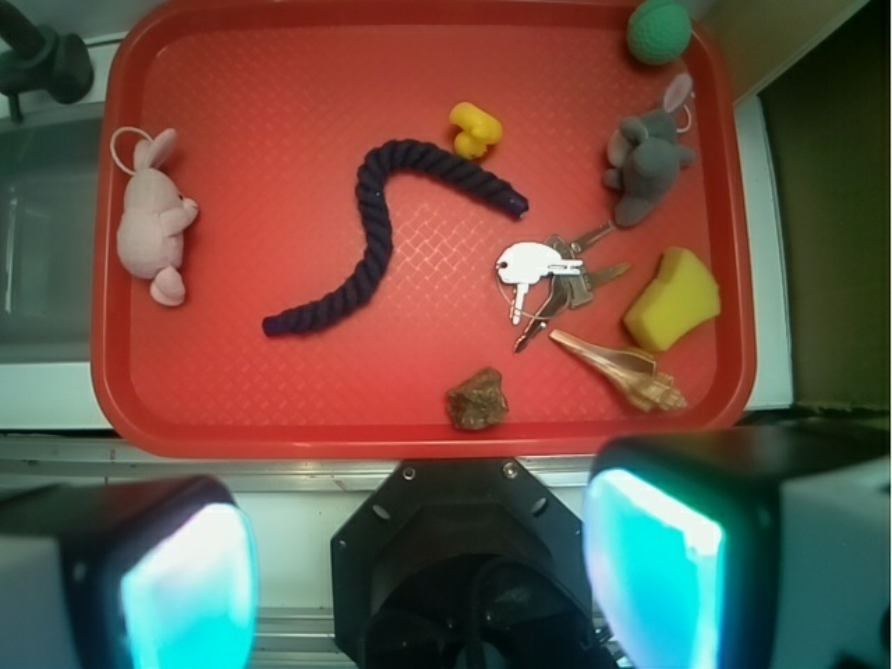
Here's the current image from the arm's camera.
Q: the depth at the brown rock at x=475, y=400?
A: 26.8 cm
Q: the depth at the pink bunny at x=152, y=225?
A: 26.2 cm
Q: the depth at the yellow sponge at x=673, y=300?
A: 26.8 cm
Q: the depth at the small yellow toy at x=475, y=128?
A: 27.2 cm
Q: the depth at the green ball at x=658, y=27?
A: 26.6 cm
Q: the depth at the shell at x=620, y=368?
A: 27.5 cm
